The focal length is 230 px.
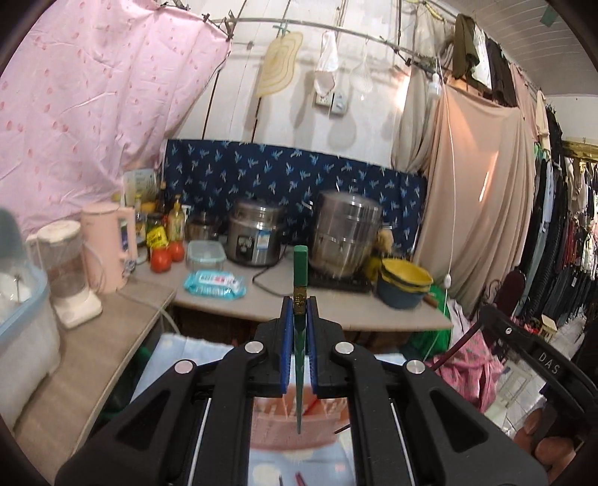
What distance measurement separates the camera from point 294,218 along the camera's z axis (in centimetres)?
119.4

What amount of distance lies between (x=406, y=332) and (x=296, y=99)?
1.292 metres

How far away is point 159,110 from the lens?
0.761 metres

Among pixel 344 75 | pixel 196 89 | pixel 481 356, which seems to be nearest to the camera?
pixel 481 356

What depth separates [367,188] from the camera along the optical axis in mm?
1155

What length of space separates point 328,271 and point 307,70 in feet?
3.575

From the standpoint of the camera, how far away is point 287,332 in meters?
0.091

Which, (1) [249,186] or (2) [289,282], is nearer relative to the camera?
(2) [289,282]

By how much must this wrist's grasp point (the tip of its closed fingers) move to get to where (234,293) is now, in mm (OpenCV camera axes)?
(-209, 128, 572)

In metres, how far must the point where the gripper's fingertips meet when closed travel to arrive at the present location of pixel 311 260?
0.816

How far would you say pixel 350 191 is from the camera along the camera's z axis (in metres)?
1.151

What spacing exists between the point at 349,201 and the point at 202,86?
1.010 m

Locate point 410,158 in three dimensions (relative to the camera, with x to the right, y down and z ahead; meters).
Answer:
(0.626, -0.475, 1.133)

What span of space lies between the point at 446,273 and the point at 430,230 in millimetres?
330

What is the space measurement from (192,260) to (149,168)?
62.4 cm

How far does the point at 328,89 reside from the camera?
0.877 m

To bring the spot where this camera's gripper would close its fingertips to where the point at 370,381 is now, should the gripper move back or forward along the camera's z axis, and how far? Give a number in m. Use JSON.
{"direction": "back", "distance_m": 0.072}

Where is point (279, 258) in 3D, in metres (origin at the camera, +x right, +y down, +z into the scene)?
(-0.093, 0.072, 1.040)

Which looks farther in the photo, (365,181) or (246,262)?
(365,181)

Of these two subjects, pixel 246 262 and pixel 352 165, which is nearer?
pixel 246 262

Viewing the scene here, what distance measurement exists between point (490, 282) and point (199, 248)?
1562 mm

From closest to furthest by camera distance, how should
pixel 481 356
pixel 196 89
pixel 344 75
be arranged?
pixel 481 356 < pixel 196 89 < pixel 344 75

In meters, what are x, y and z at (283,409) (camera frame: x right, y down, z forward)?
(-0.026, 0.262, 0.292)

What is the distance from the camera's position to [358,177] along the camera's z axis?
1131 millimetres

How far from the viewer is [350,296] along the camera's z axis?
87.5 cm

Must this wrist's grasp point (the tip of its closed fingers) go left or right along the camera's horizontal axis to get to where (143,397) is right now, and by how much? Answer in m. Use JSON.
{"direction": "left", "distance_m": 0.046}

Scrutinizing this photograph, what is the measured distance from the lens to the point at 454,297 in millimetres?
1228
